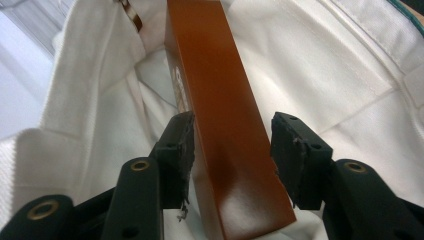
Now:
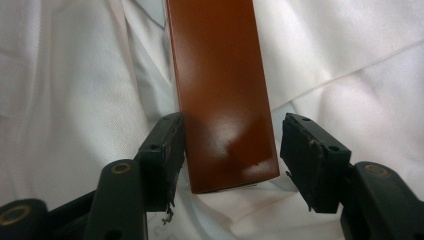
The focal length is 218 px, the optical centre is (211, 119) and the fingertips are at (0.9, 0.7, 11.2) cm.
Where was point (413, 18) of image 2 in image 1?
[364, 85]
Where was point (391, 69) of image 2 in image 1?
[361, 122]
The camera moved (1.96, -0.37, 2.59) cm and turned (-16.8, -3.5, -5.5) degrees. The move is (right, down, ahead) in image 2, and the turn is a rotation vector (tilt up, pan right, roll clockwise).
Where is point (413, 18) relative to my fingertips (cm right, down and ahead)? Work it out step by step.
Match in image 1: (364, 85)
Lens distortion: small
Without the rotation = (364, 85) rotated by (16.8, 3.5, 5.5) degrees = (406, 29)
Shift in y = 29 - 18 = 11 px
Pixels from centre = 29 - 119 = -90 px
Depth = (focal length * move down - pixels from centre * move ahead) / shift = (218 * (-0.37) - (-90) * 2.59) / 11 = (-80.66 - (-233.1)) / 11 = 152.44 / 11 = 13.9 cm
Right of the camera = (x - centre x) * depth / focal length = (413 - 211) * 13.9 / 218 = 12.9 cm
Down from the camera = (y - centre y) * depth / focal length = (18 - 119) * 13.9 / 218 = -6.4 cm
Offset = (right, down, depth) - fingertips = (12.9, -6.4, 13.9) - (0.9, 0.7, 11.2) = (12.0, -7.1, 2.7) cm
Is that point where the fingertips would close? no
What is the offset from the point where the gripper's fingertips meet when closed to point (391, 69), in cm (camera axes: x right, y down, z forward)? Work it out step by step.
Match in image 1: (361, 122)
Lens distortion: small
Without the rotation = (361, 122) rotated by (16.8, 3.5, 5.5) degrees = (389, 72)
Shift in y = 72 - 69 = 3 px, too small to triangulate
Depth: about 14.6 cm
Right of the camera: about 12.2 cm
Down from the camera: about -3.4 cm
Offset = (right, down, depth) - fingertips = (12.2, -3.4, 14.6) - (0.9, 0.7, 11.2) = (11.3, -4.1, 3.4) cm
Is that point where the fingertips would close? no
